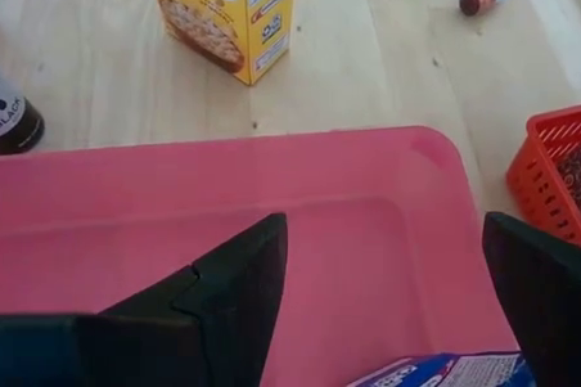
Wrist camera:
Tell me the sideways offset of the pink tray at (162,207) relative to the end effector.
left by 0.109 m

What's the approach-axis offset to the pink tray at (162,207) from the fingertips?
about 0.105 m

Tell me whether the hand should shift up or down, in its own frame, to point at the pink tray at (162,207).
down

